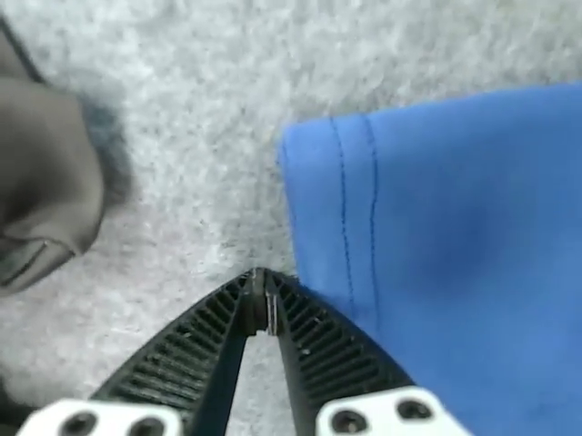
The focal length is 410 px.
Measure the surface at (410, 316) to the surface at (206, 108), straight line. (in centimeters) -> 7.6
Which has the lower depth value, the surface at (206, 108) or the surface at (491, 353)? -> surface at (206, 108)
Estimate the distance between the camera and the surface at (280, 41). (in centimeters) -> 9.0
